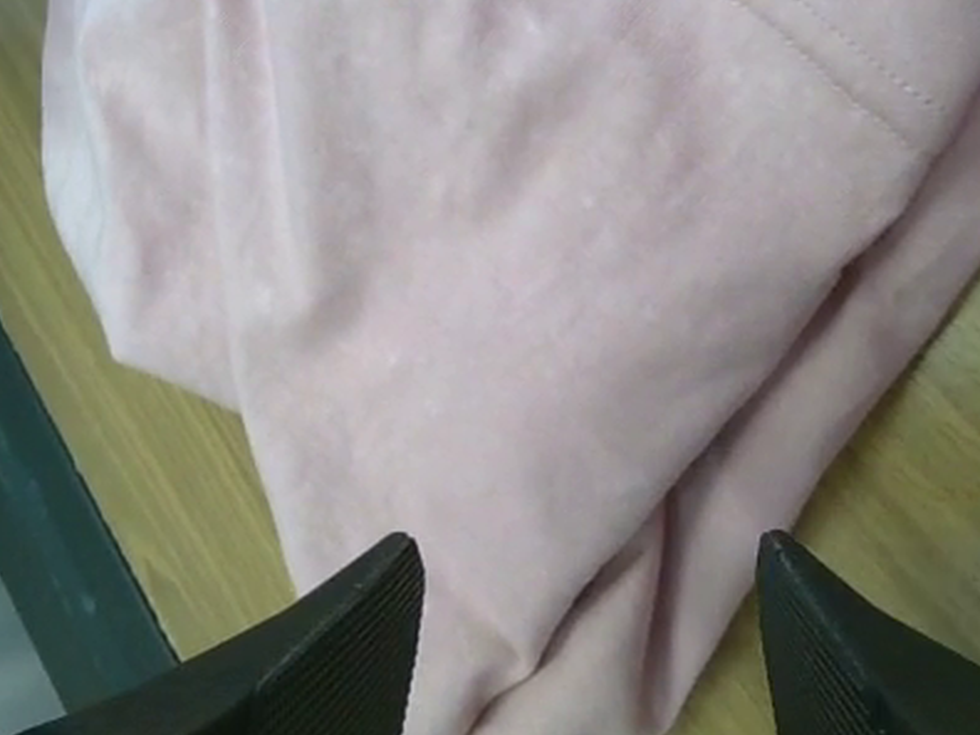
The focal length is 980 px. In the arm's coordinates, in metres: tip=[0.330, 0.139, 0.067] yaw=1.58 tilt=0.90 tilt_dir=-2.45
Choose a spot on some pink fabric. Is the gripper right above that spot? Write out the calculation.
Pink fabric: at (553, 169)
Spot straight below the gripper: (730, 495)
Gap right in the image ≈ -0.032 m
Gap up in the image ≈ 0.059 m
Image right, in the arm's axes = (cos(yaw), sin(yaw)) = (cos(1.58), sin(1.58)) = (-0.009, 1.000)
Image up, in the arm's axes = (-sin(yaw), cos(yaw)) = (-1.000, -0.009)
Move = gap right · image right + gap up · image up = -0.032 · (-0.009, 1.000) + 0.059 · (-1.000, -0.009) = (-0.059, -0.033) m
New position = tip + move = (0.330, 0.139) + (-0.059, -0.033) = (0.271, 0.106) m
Distance to move = √((-0.059)² + (-0.033)²) = 0.068 m
Lined up (within 0.02 m)? 0.068 ≥ 0.02, so no
